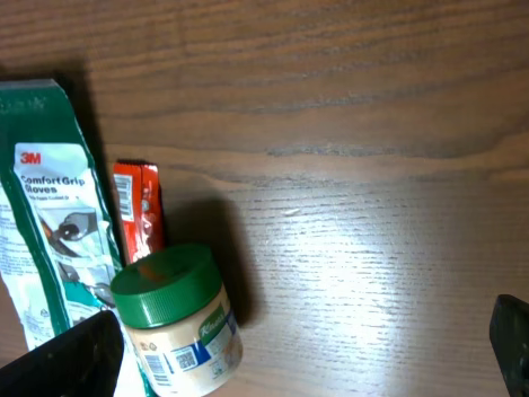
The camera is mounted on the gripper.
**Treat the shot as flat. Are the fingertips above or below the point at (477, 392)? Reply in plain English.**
The fingertips appear above the point at (477, 392) in the shot.

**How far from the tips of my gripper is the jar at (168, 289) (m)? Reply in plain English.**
Estimated at 0.14 meters.

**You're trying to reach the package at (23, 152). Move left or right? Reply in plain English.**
Left, judging by the image.

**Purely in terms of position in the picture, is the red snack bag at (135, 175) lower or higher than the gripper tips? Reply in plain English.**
In the picture, the red snack bag at (135, 175) appears higher than the gripper tips.

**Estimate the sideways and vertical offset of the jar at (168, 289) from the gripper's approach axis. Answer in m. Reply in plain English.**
The gripper should go 0.07 meters to the left and 0.06 meters down.

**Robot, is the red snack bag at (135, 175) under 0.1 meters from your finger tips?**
no

